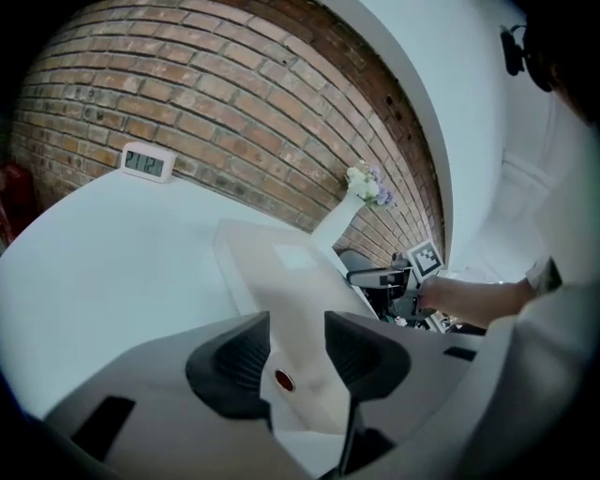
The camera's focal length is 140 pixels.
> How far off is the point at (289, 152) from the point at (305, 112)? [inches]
About 5.3 inches.
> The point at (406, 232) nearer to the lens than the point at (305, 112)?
No.
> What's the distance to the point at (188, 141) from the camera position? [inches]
About 11.4 inches.
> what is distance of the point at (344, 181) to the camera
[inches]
About 20.3 inches.
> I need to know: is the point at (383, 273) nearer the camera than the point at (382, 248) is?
Yes.
